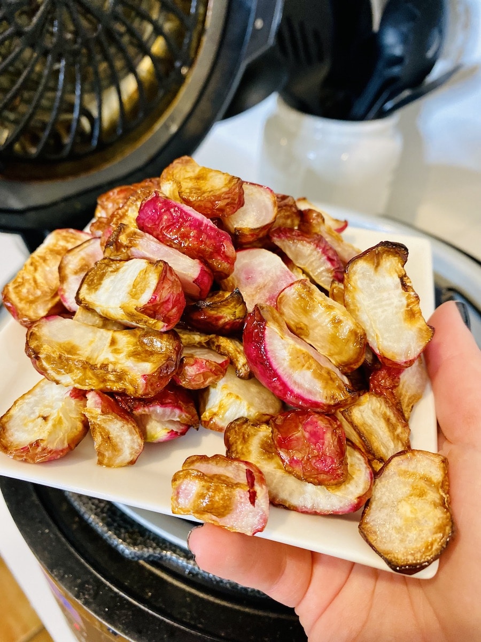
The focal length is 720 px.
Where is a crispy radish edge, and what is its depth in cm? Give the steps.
Pixel: (396, 507)
Edge pixels: (395, 571), (423, 450)
Span in pixels = √((423 - 395)² + (571 - 450)²) = 124 px
Physical span ≈ 3.3 cm
Distance = focal length · physical span / span in pixels = 720 · 3.3 / 124 = 19.2 cm
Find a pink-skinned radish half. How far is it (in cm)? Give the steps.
Pixel: (293, 487)
Edge pixels: (224, 439), (363, 503)
Span in pixels = √((363 - 224)² + (503 - 439)²) = 153 px
Physical span ≈ 4.1 cm
Distance = focal length · physical span / span in pixels = 720 · 4.1 / 153 = 19.3 cm
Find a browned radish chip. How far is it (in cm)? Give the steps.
Pixel: (103, 356)
Edge pixels: (26, 345), (177, 366)
Span in pixels = √((177 - 26)² + (366 - 345)²) = 152 px
Physical span ≈ 4.2 cm
Distance = focal length · physical span / span in pixels = 720 · 4.2 / 152 = 19.9 cm
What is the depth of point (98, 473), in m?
0.194
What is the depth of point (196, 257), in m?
0.211
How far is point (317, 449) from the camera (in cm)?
18.5
